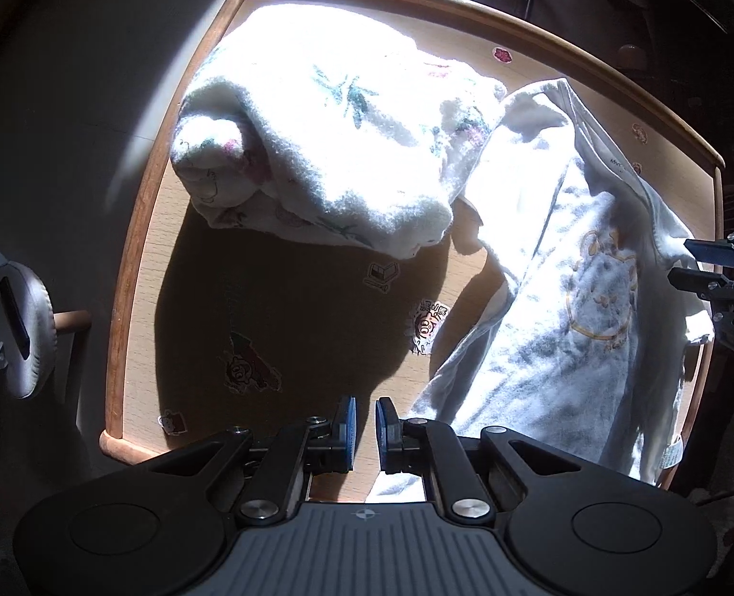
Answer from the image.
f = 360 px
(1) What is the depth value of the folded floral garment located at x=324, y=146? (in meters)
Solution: 0.133m.
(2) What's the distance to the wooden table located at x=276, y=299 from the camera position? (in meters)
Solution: 0.197m.
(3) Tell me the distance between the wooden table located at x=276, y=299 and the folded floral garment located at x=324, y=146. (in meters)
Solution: 0.094m.
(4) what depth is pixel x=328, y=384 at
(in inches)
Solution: 7.8in.
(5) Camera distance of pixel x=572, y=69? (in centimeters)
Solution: 20.5cm.
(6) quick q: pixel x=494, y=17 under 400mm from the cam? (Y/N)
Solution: Y.
